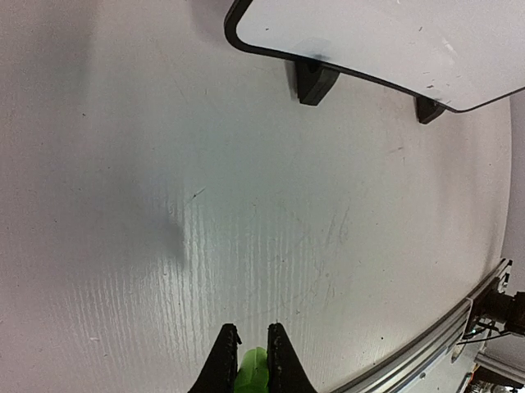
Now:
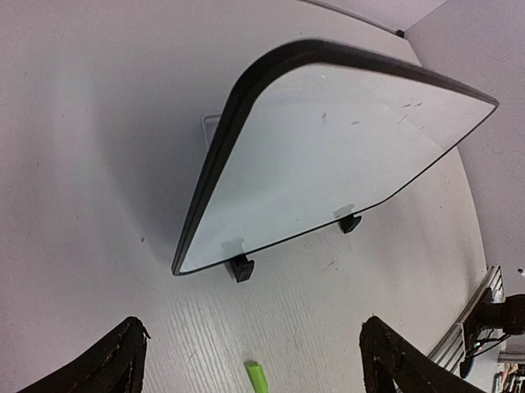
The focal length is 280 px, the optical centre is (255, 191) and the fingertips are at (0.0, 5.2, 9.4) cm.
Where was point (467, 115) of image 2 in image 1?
out of view
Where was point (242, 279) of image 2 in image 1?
[309, 101]
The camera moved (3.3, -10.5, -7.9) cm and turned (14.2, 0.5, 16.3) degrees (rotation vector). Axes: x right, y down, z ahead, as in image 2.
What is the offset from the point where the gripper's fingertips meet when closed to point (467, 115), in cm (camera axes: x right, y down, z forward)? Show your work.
Same point in image 1: out of view, so can't triangulate
Depth ≈ 16.9 cm
Right of the camera ≈ 16.5 cm
Down from the camera ≈ -5.9 cm
From the fingertips = (right, down, depth) − fingertips = (16.5, -5.9, 16.9) − (0.0, 5.2, 9.4) = (16.5, -11.1, 7.5) cm
If I closed now, would that point be between the fingertips? no
